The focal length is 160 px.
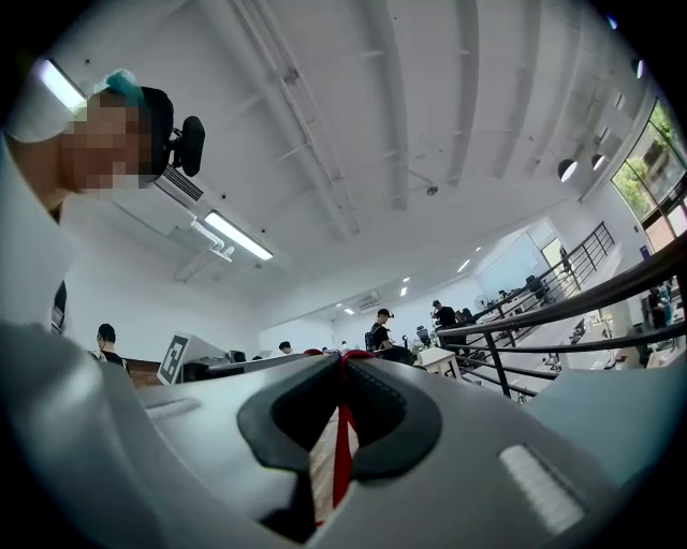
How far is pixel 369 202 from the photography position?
10.343 ft

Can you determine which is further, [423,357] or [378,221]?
[378,221]

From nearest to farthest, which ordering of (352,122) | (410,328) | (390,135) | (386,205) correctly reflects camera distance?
(352,122) → (390,135) → (386,205) → (410,328)

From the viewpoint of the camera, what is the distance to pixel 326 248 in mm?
3859

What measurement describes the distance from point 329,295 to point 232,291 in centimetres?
224.5

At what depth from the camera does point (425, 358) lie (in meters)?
2.05

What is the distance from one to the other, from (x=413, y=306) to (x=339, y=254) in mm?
4204

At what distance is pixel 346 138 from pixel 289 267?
2.94 m

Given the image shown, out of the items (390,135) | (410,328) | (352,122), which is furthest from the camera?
(410,328)

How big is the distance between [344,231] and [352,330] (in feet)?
13.51

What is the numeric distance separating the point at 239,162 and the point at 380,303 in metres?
6.26

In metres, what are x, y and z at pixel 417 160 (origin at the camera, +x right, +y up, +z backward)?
(1.410, 2.135, -2.533)

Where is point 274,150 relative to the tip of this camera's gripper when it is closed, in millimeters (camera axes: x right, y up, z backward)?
(-883, 1674, -1640)

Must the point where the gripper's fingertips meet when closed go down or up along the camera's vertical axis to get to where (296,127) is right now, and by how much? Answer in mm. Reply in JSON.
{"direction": "up", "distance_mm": 1771}

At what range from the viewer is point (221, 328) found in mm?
2680

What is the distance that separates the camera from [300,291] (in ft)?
12.06

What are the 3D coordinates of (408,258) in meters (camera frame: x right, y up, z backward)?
(1.391, 0.309, -3.255)

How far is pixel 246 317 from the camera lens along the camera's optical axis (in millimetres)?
3392

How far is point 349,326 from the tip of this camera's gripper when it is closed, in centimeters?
639.1

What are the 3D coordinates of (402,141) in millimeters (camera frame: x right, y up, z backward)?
(958, 2123, -2084)

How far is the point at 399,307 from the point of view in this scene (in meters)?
6.24

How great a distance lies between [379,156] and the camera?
91.47 inches

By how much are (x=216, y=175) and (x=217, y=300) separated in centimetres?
239.1

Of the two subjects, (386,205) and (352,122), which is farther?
(386,205)

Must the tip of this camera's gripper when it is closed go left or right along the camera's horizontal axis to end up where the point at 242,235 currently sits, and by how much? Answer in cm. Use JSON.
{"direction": "left", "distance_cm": 140.1}

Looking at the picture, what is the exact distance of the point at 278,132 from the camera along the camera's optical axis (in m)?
1.57

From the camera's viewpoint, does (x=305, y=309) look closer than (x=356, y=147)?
No
